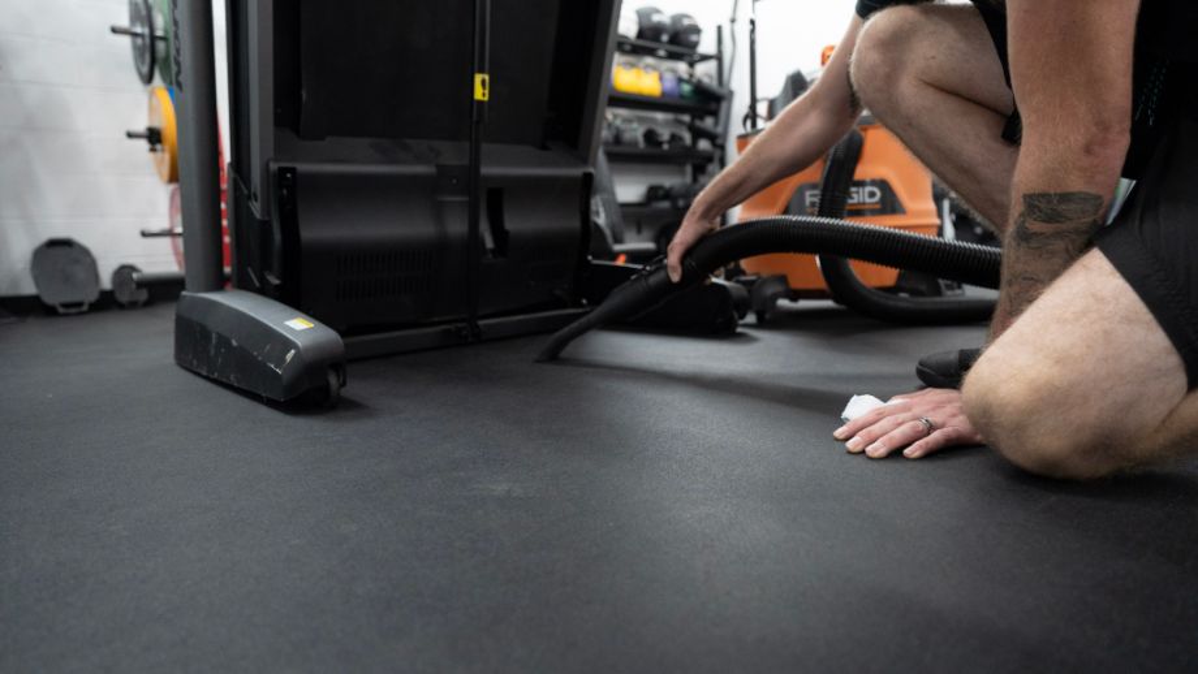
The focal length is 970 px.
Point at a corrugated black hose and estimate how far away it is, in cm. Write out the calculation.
Location: (791, 240)
Edge pixels: (537, 357), (994, 247)
Apparent size = √((994 − 537)² + (357 − 247)²) = 470 px
Real size ≈ 68.0 cm
Distance = focal length × real size / apparent size = 970 × 68.0 / 470 = 140.3 cm
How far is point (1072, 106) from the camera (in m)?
0.938
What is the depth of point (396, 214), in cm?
169.9
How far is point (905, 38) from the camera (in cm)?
134.1
